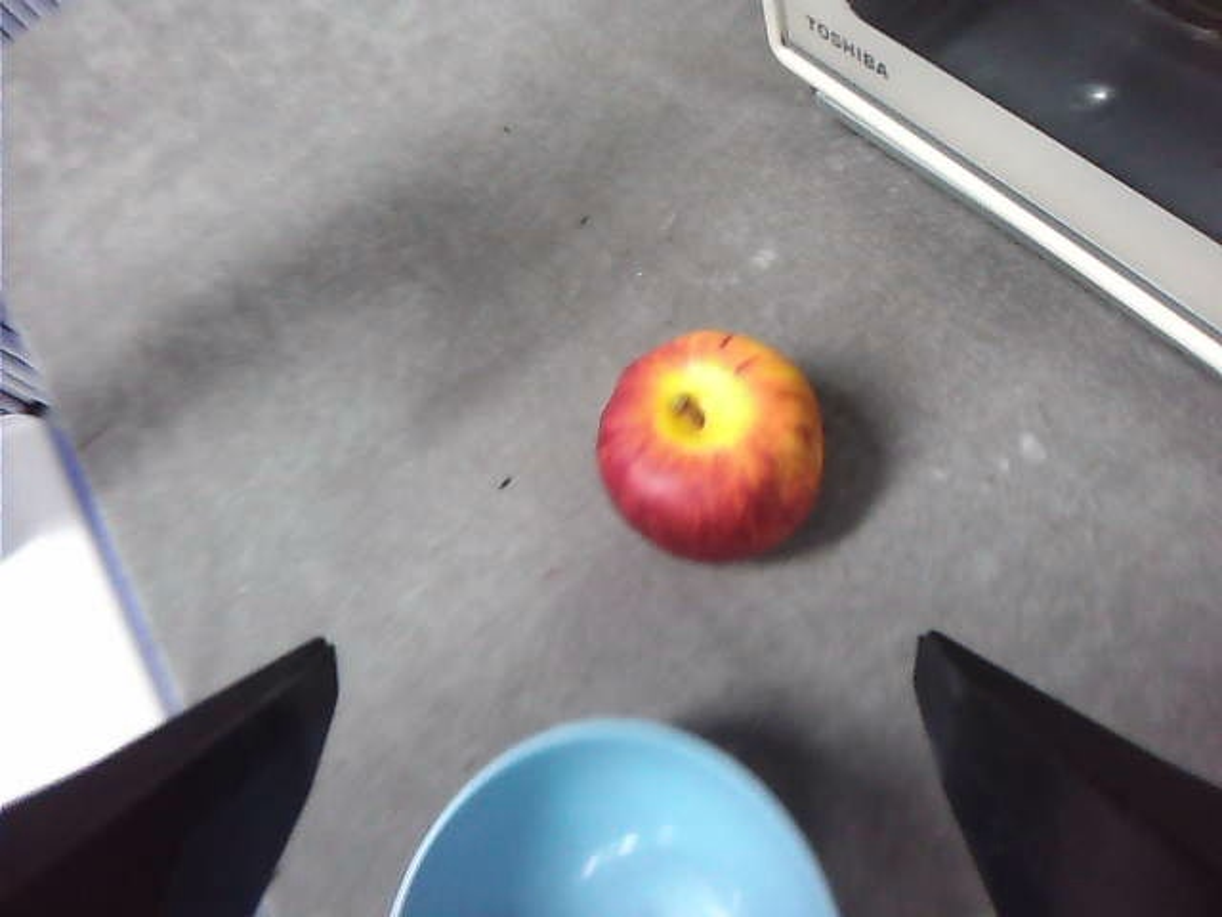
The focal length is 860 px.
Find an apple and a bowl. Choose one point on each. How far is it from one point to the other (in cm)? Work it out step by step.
Apple: at (713, 444), depth: about 25.5 cm
Bowl: at (615, 820), depth: about 26.3 cm
Offset across the image: about 11.8 cm
Depth offset = 26.3 - 25.5 = 0.8 cm
Straight-line distance = sqrt(offset across the image^2 + depth offset^2) = sqrt(11.8^2 + 0.8^2) = 11.8 cm
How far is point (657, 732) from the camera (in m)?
0.23
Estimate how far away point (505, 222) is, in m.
0.39
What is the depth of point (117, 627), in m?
0.36
